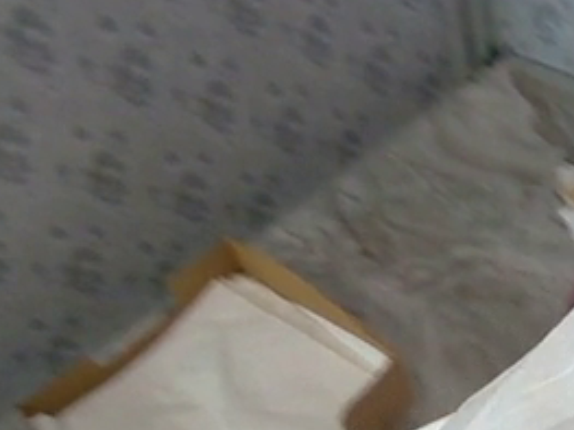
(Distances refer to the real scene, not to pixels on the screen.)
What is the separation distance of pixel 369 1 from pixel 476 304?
0.336 m

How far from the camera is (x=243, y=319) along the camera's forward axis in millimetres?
677

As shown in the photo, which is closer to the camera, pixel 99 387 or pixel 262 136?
pixel 99 387

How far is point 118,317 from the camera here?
0.808 meters

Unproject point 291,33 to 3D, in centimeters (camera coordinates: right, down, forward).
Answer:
(0.6, -16.1, 79.9)

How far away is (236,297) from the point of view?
0.695 meters

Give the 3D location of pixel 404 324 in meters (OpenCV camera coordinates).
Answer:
(0.091, 0.085, 0.654)

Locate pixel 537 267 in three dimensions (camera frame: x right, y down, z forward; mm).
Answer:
(198, 41, 658)

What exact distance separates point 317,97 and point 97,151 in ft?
0.740

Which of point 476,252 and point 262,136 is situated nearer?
point 476,252

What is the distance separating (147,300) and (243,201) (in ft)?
0.429

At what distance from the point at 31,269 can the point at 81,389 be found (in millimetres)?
125

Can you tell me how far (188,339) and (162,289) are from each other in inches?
6.12

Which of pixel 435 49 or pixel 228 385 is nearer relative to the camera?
pixel 228 385

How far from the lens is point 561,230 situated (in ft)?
2.225

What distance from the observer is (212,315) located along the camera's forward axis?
27.21 inches

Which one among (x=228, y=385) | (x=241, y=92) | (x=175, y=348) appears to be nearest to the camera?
(x=228, y=385)

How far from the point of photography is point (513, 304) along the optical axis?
636mm

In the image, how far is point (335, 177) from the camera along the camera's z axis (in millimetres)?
814

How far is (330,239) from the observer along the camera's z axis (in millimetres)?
753

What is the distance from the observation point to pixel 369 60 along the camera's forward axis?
0.864 metres

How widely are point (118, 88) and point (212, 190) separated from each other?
140 mm

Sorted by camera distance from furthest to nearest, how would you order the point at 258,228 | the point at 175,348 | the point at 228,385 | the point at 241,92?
the point at 258,228
the point at 241,92
the point at 175,348
the point at 228,385
